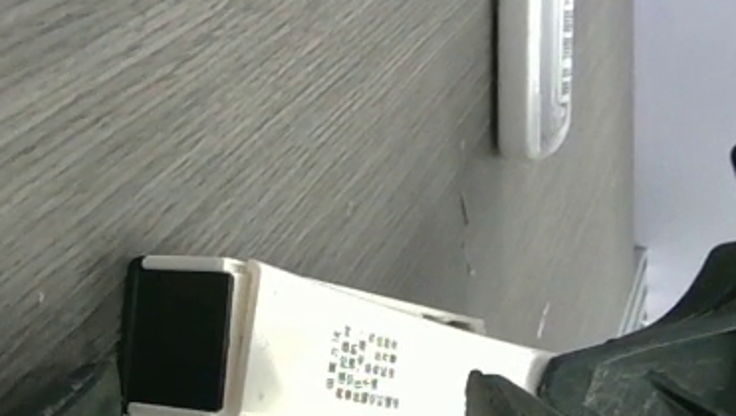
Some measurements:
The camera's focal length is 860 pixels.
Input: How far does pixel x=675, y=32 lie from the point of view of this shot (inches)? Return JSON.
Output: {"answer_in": 26.0}
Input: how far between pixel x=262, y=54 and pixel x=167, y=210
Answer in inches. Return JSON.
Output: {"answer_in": 1.9}
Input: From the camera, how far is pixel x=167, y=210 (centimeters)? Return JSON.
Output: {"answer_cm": 16.4}
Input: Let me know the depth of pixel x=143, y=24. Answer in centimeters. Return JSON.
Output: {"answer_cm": 15.6}
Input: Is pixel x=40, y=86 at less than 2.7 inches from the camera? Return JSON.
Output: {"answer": false}
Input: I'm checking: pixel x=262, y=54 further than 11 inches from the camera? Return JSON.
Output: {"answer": false}
